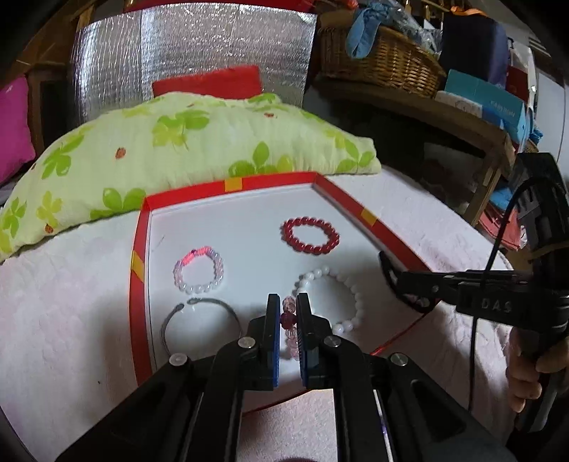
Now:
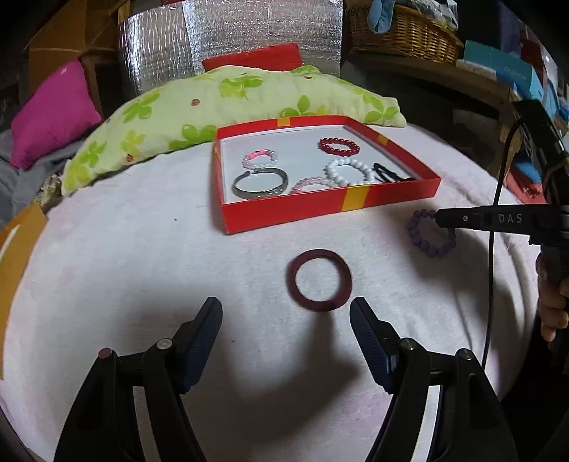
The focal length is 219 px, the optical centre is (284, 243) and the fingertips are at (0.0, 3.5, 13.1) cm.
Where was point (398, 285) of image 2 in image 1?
out of view
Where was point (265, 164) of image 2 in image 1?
[205, 288]
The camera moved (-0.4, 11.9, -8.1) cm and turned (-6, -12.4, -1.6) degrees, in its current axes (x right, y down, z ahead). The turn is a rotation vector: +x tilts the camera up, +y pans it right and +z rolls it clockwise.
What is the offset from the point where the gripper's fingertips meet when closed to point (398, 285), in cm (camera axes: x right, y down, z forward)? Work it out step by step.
Match in image 1: out of view, so can't triangulate
Depth by eye ≈ 15.4 cm
Right of the camera ≈ 9.1 cm
Down from the camera ≈ 3.3 cm
Offset = (right, down, depth) - fingertips = (9.1, 3.3, 15.4) - (0.0, 3.5, 13.1) = (9.1, -0.2, 2.3) cm
Would the fingertips close on that exact spot? no
